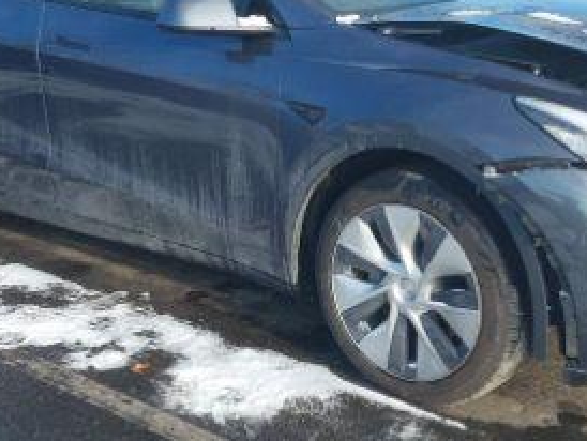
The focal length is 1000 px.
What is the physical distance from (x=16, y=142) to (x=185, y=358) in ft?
4.12

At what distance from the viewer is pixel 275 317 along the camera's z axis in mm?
3784

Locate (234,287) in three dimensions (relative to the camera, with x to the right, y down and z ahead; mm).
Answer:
(-235, 266, 4051)

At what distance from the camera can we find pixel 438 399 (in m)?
3.08

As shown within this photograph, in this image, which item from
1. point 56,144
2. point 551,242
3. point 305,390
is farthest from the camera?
point 56,144

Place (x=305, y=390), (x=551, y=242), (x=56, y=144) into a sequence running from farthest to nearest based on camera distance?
1. (x=56, y=144)
2. (x=305, y=390)
3. (x=551, y=242)

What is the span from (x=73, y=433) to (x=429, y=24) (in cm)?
165

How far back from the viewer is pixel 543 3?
3560 mm

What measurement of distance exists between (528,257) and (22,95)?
2186 mm

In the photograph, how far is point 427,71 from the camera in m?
2.95

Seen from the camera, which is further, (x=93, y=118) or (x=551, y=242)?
(x=93, y=118)

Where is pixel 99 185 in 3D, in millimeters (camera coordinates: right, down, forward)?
(-736, -136, 3817)

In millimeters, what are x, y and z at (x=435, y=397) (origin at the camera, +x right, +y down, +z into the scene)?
(428, 527, 3078)

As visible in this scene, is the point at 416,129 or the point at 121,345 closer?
the point at 416,129

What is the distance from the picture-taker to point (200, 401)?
3.20 m

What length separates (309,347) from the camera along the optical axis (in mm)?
3544

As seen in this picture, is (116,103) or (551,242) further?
(116,103)

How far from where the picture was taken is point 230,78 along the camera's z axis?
3.32 m

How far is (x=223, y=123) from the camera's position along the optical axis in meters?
3.35

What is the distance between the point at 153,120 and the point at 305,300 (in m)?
0.83

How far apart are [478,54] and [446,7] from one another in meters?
0.58

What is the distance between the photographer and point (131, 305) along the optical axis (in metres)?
3.91

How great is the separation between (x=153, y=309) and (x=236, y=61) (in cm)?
108
